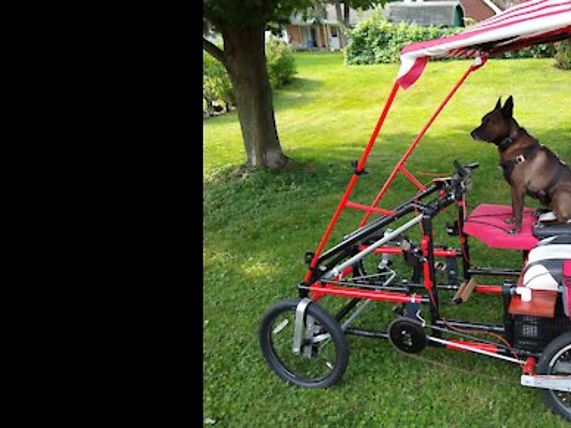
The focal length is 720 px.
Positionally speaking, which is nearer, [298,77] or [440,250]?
[440,250]

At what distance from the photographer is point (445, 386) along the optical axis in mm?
3545

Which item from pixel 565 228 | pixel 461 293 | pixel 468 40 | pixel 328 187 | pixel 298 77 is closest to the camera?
pixel 468 40

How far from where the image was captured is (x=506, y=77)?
2006 centimetres

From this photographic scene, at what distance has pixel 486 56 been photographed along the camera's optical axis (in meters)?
3.41

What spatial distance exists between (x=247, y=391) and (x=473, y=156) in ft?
22.9

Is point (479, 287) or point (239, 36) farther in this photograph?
point (239, 36)

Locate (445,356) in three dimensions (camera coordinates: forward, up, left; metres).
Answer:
(3.80, -0.77, -0.83)

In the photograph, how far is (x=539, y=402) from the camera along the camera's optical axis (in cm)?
327

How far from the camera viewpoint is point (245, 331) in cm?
451

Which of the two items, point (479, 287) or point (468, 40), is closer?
point (468, 40)

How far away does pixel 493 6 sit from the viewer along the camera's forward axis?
19.8 m

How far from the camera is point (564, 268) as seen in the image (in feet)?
9.11

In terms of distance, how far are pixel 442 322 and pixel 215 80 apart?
13897 millimetres

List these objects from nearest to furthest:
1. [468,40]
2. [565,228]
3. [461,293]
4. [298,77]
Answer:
[468,40] < [461,293] < [565,228] < [298,77]

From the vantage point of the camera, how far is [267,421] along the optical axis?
11.7 feet

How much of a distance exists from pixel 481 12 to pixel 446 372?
21904mm

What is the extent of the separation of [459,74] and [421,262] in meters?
18.8

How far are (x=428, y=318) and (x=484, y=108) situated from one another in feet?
40.1

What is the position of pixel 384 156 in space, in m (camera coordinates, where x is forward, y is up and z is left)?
(10.86, 0.86, -1.43)

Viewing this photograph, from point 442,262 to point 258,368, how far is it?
4.06 ft

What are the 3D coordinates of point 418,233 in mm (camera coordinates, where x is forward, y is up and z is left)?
(6069, -162, -1088)

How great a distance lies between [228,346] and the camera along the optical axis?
4.34m
